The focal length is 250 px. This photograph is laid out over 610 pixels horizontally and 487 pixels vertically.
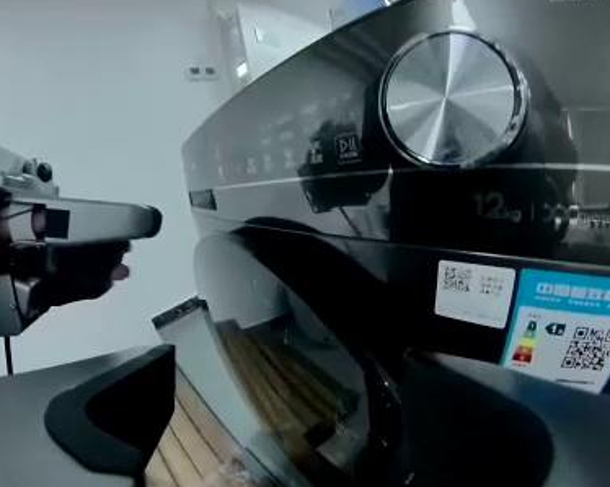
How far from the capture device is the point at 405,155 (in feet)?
0.379

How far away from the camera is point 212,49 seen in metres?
1.323

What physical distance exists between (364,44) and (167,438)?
1185 mm

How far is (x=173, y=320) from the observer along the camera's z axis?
4.456ft

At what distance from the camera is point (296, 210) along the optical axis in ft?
0.628

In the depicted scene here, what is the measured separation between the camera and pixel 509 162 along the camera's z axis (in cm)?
8.4

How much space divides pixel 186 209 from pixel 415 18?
1.504 metres

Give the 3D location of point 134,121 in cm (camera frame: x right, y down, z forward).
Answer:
(-93.8, -67.5, 108.6)

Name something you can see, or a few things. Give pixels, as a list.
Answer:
- round door [299, 334]

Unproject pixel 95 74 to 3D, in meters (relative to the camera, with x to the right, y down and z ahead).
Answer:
(-1.112, -0.906, 0.878)

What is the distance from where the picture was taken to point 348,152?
141mm

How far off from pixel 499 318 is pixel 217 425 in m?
1.030

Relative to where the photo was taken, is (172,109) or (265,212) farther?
(172,109)

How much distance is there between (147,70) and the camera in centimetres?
107.4

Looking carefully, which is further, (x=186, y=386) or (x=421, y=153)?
(x=186, y=386)

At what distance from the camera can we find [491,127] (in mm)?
75

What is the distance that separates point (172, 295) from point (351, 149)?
1.518 meters
